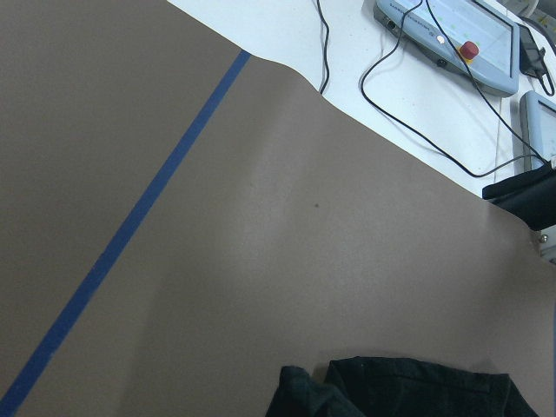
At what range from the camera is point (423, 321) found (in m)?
0.343

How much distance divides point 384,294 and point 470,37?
0.604 m

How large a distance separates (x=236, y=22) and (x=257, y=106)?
258 millimetres

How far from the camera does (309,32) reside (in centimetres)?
61.2

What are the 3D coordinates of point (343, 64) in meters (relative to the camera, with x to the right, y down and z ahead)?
(0.098, -0.221, 0.610)

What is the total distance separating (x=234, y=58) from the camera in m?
0.382

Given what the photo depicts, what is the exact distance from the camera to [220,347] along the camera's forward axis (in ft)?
0.888

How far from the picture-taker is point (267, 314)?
293 millimetres

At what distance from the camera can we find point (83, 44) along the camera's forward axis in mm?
324

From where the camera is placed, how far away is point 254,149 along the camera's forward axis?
0.348 metres

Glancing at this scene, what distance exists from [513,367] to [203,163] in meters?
0.326

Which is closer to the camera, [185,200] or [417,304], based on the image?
[185,200]

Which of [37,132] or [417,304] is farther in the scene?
[417,304]

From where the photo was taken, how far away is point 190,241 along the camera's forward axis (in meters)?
0.293

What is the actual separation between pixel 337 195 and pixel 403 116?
0.313 metres

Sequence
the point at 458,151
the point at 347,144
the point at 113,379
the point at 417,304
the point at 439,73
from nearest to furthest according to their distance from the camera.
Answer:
the point at 113,379 → the point at 417,304 → the point at 347,144 → the point at 458,151 → the point at 439,73

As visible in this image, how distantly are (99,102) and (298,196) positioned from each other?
17.4 centimetres

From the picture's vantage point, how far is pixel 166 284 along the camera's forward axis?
0.274 metres

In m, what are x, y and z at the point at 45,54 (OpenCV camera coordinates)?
(-0.178, -0.120, 0.308)

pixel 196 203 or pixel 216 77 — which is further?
pixel 216 77

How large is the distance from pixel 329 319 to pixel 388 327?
0.054 meters

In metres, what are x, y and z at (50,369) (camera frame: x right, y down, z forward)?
(-0.129, 0.090, 0.229)

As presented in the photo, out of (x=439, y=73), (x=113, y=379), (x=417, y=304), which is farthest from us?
(x=439, y=73)
